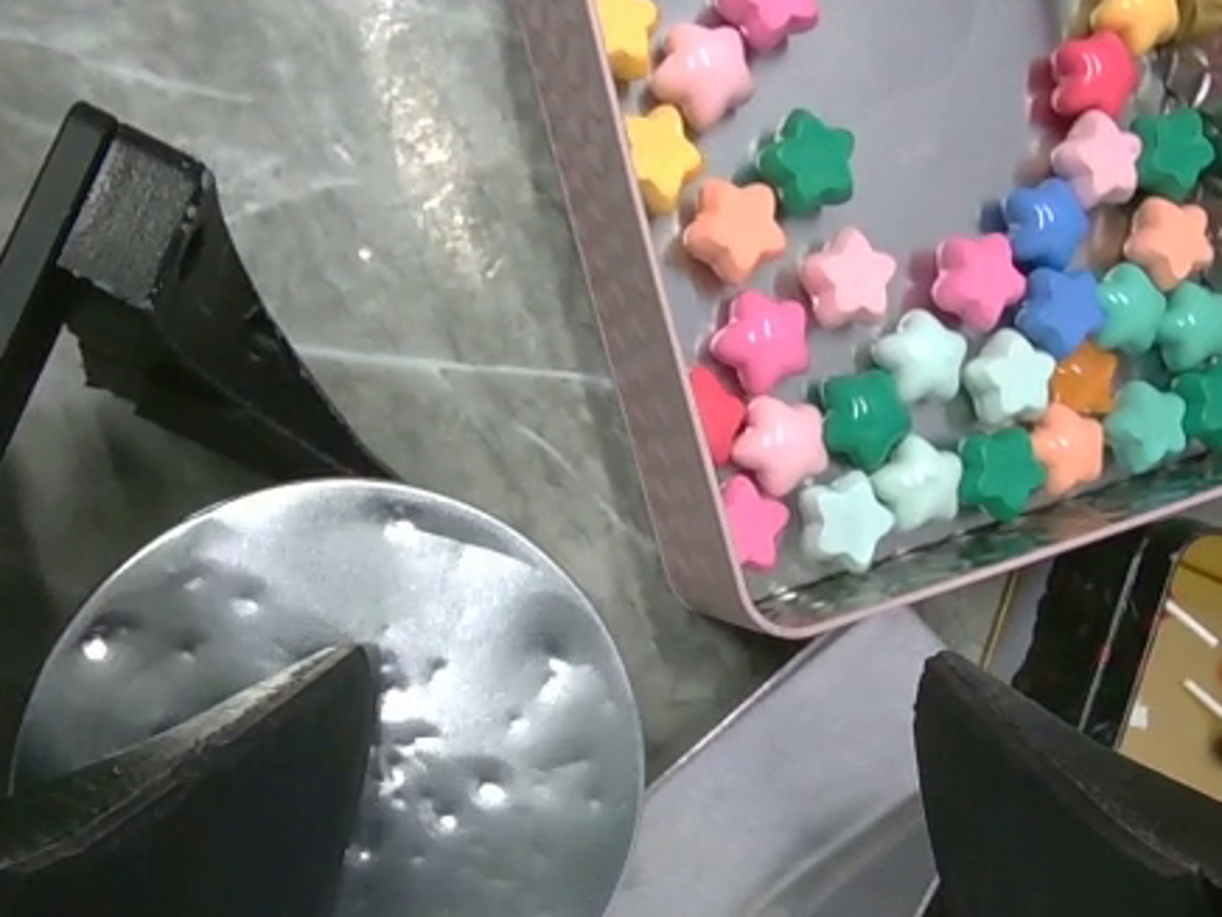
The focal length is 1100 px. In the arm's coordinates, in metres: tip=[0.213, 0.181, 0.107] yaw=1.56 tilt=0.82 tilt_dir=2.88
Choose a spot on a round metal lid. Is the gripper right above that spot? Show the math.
Round metal lid: at (486, 862)
Going straight down, the gripper lands at: (606, 654)
Error right in the image ≈ -0.019 m
Error up in the image ≈ -0.030 m
Image right, in the arm's axes = (cos(yaw), sin(yaw)) = (cos(1.56), sin(1.56)) = (0.011, 1.000)
Image up, in the arm's axes = (-sin(yaw), cos(yaw)) = (-1.000, 0.011)
Move = error right · image right + error up · image up = -0.019 · (0.011, 1.000) + (-0.030) · (-1.000, 0.011) = (0.030, -0.019) m
New position = tip + move = (0.213, 0.181) + (0.030, -0.019) = (0.243, 0.162) m
Length of the move = √(0.030² + (-0.019)²) = 0.036 m
Lined up (within 0.02 m)? 0.036 ≥ 0.02, so no
